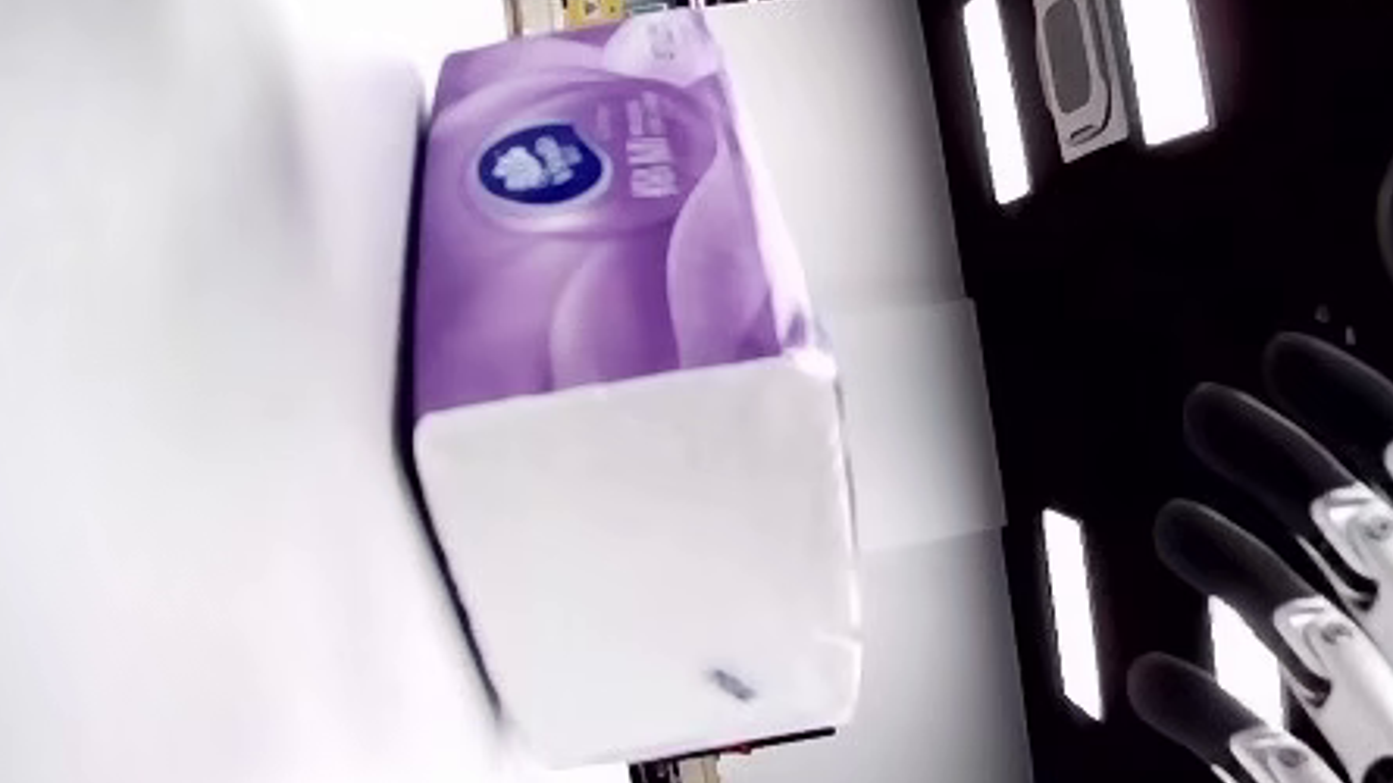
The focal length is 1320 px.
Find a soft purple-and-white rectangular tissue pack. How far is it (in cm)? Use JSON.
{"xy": [630, 430], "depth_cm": 19.6}
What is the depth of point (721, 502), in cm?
20.9
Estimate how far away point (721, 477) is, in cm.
20.5
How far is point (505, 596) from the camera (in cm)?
21.5
